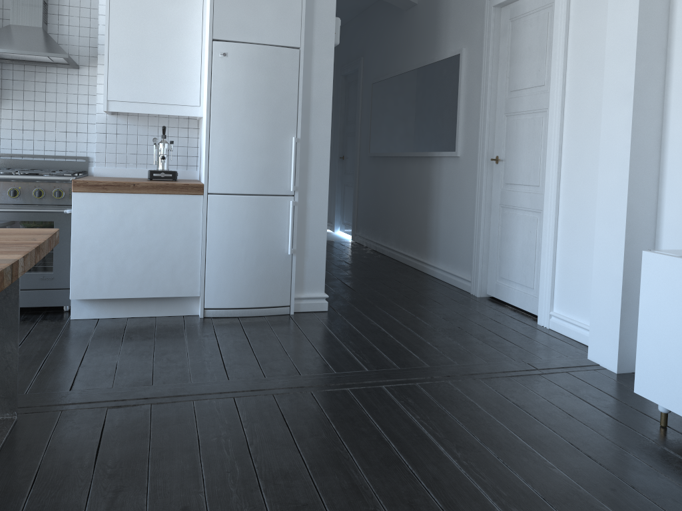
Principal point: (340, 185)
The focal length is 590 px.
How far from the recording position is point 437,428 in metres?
2.35

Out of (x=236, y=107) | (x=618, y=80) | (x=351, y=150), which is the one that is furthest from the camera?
(x=351, y=150)

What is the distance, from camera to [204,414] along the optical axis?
2.40 metres

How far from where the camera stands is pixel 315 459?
81.6 inches

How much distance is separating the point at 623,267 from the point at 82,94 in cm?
378

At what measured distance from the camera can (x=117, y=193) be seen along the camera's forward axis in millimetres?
3652

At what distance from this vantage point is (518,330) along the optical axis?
12.6 ft

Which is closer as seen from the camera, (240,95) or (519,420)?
(519,420)

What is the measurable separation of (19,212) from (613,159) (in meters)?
3.49

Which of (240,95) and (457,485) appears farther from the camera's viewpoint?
(240,95)

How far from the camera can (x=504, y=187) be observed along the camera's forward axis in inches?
182

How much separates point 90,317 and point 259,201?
129 cm

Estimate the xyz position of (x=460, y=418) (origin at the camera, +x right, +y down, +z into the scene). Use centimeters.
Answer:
(50, 98, 246)

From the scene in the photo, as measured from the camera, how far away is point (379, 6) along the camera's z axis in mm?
7269

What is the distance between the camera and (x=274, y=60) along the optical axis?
12.7 feet

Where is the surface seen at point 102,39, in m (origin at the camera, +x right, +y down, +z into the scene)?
(-1.72, -1.05, 4.23)

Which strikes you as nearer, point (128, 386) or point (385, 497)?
point (385, 497)

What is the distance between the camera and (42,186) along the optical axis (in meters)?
3.69

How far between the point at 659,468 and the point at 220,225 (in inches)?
106

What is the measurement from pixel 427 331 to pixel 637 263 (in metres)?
1.30

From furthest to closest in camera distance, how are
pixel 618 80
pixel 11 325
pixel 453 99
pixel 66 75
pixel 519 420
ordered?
pixel 453 99 → pixel 66 75 → pixel 618 80 → pixel 519 420 → pixel 11 325

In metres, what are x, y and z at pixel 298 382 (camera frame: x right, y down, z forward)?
(-0.20, 0.93, 2.76)

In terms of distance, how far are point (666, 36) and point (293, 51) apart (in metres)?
2.19
